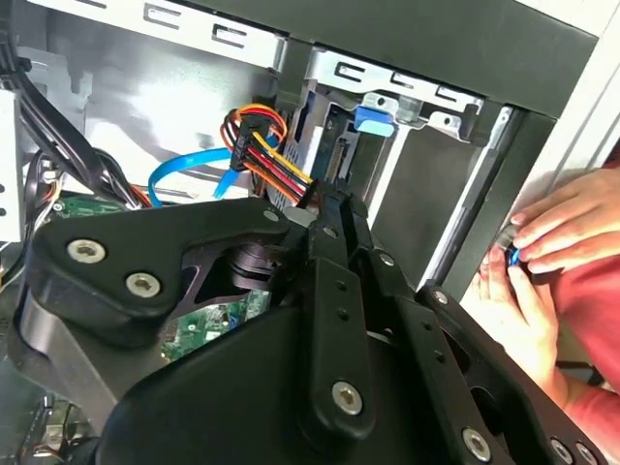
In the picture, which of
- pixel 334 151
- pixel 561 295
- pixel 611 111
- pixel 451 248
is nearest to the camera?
pixel 334 151

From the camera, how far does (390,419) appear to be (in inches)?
2.76

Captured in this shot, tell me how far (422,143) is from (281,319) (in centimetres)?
21.1

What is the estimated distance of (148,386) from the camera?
58 mm

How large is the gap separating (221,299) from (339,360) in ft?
0.16

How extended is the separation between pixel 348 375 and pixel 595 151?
1.590 ft

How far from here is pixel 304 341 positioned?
0.07 m

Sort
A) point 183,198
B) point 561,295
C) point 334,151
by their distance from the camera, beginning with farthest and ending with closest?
point 561,295 > point 183,198 > point 334,151

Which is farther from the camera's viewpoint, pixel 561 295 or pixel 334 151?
pixel 561 295

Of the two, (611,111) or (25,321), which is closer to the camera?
(25,321)

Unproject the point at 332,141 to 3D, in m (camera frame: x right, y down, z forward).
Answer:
(0.012, -0.042, 0.183)

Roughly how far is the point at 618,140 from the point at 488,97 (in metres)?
0.39

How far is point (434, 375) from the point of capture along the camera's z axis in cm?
7.7

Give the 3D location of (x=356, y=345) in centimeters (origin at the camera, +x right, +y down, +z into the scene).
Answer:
(0.9, 2.2, 7.5)

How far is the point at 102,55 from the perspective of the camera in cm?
26.8

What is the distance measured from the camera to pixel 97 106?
0.928ft

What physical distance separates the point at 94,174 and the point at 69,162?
0.02 metres

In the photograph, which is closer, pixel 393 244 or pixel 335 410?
pixel 335 410

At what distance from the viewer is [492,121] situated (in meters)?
0.17

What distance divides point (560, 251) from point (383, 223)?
220 mm

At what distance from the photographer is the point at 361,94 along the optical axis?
16.7 cm

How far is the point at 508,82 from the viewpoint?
16.3 cm

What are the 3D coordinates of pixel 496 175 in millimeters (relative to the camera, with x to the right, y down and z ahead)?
(90, -26, 183)
